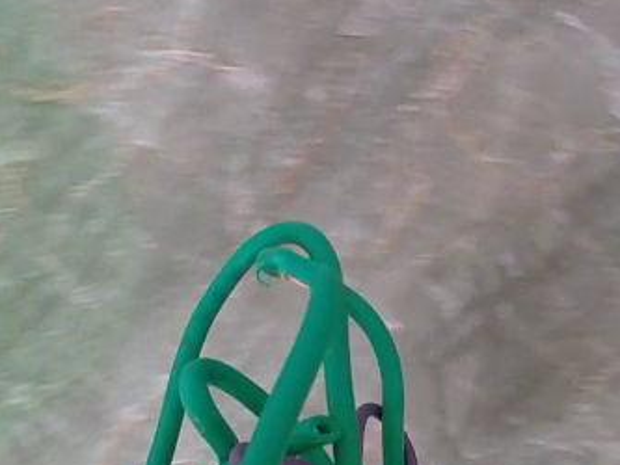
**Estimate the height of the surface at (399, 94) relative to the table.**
~0.0 cm

